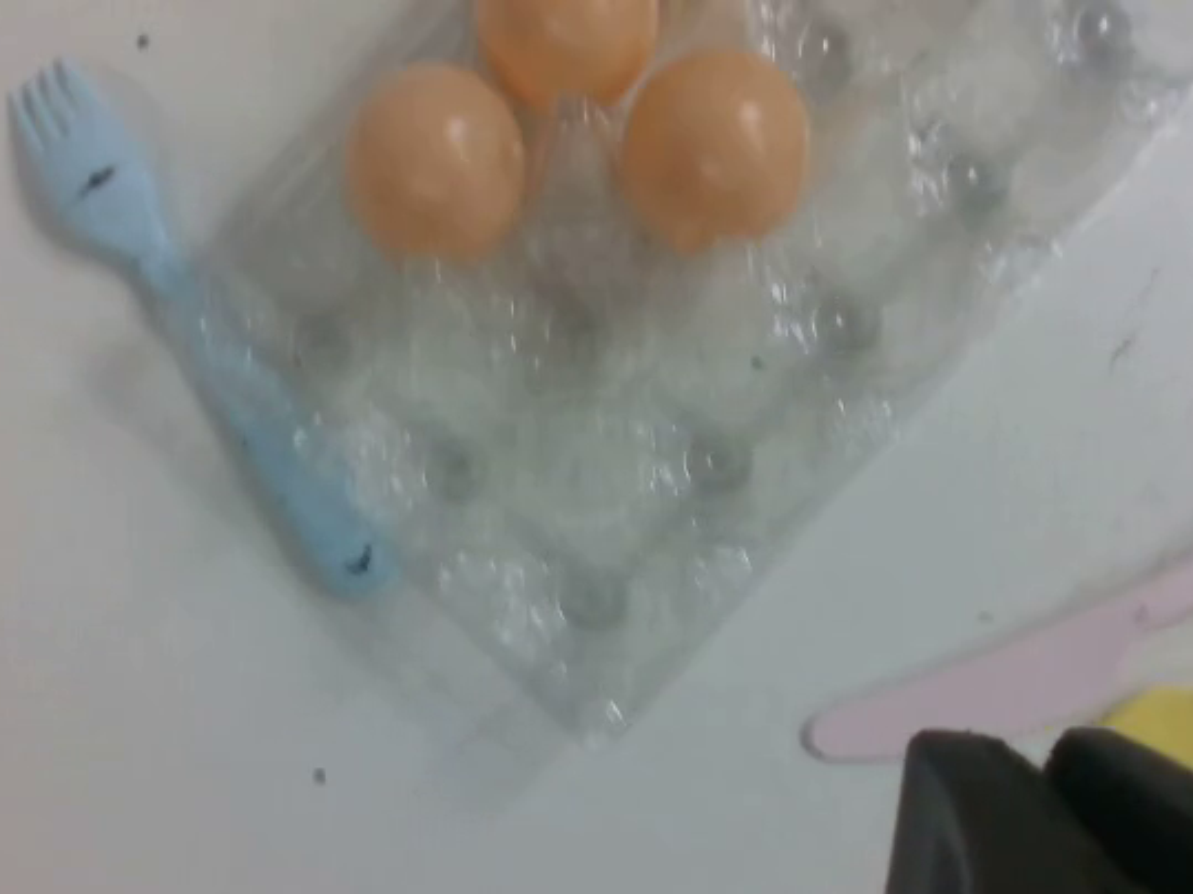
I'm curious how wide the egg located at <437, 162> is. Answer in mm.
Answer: About 45 millimeters.
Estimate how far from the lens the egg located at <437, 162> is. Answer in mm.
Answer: That's 327 millimeters.
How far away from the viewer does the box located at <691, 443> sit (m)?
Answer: Close to 0.360 meters.
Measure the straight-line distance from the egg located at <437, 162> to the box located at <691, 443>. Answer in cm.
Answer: About 9.9 centimeters apart.
